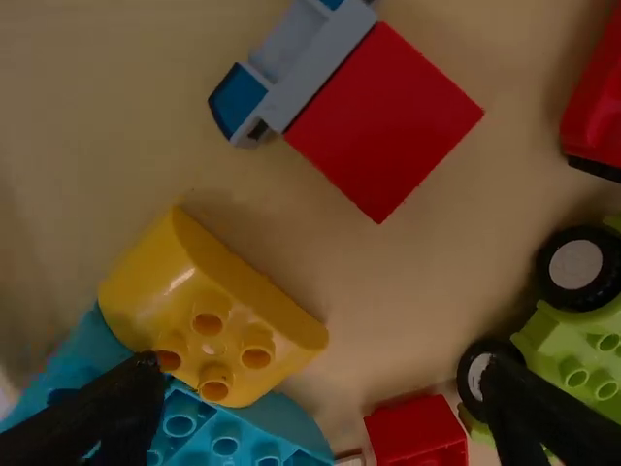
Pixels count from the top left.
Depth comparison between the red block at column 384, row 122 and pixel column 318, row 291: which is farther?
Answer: pixel column 318, row 291
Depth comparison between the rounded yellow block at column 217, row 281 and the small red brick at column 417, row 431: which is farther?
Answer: the small red brick
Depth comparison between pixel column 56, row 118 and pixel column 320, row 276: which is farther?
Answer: pixel column 320, row 276
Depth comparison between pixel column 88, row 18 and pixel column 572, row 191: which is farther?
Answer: pixel column 572, row 191
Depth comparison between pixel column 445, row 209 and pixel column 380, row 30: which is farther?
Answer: pixel column 445, row 209
